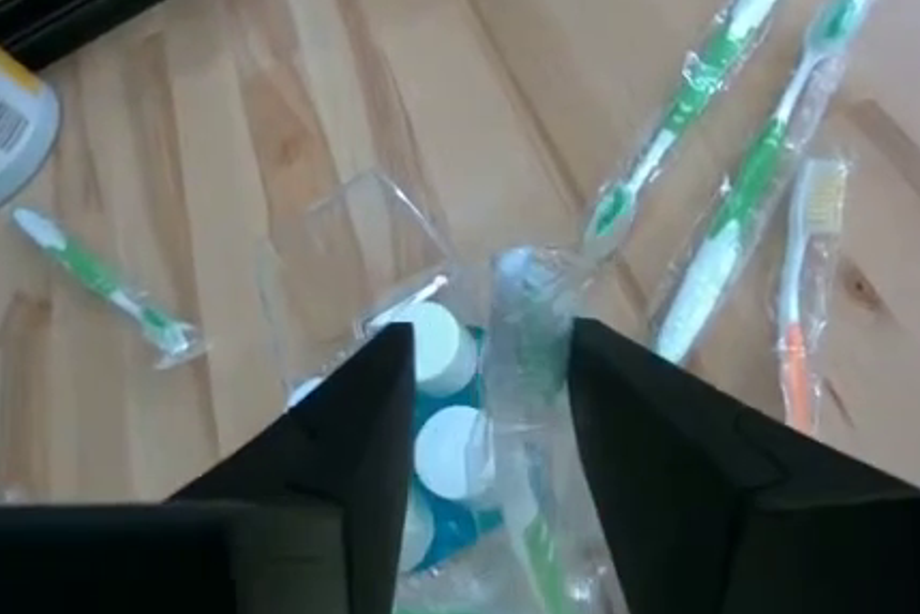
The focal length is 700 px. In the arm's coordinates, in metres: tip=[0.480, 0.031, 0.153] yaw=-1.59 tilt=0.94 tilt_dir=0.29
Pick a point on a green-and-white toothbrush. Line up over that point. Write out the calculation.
Green-and-white toothbrush: pixel (721, 54)
Going straight down, the gripper lands at: (648, 510)
Gap right in the image ≈ 0.058 m
Gap up in the image ≈ 0.181 m
Image right, in the arm's axes = (cos(yaw), sin(yaw)) = (cos(-1.59), sin(-1.59)) = (-0.019, -1.000)
Image up, in the arm's axes = (-sin(yaw), cos(yaw)) = (1.000, -0.019)
Move = gap right · image right + gap up · image up = 0.058 · (-0.019, -1.000) + 0.181 · (1.000, -0.019) = (0.180, -0.061) m
Goal = tip + move = (0.480, 0.031) + (0.180, -0.061) = (0.660, -0.030) m
Distance to move = √(0.180² + (-0.061)²) = 0.190 m
Lined up already (within 0.02 m)? 0.190 ≥ 0.02, so no
